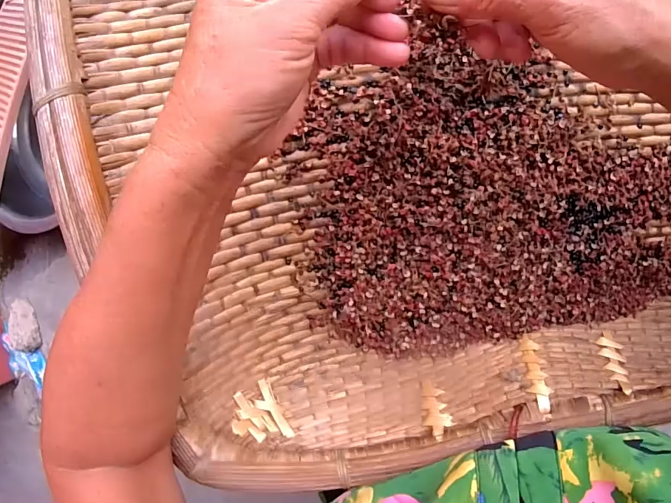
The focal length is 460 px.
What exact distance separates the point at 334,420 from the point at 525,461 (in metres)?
0.172

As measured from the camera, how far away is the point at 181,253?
0.623 feet

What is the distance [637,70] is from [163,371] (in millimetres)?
256

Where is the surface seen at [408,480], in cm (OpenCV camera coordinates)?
(4.5, 15.0, 26.7)

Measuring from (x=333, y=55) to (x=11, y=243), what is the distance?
1100 millimetres

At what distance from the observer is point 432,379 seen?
0.348 m

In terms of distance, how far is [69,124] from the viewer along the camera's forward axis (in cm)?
24.1

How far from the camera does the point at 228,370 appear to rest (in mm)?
340

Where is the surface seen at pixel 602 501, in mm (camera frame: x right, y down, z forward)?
(141, 139, 189)

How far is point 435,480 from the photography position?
25.9 centimetres

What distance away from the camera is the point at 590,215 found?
0.311m

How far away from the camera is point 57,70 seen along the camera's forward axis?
0.234 metres

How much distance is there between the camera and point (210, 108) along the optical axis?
0.154 m

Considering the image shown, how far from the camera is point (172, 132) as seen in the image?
0.159 meters

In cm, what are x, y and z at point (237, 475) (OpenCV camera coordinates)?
(-6.8, 15.5, 28.2)
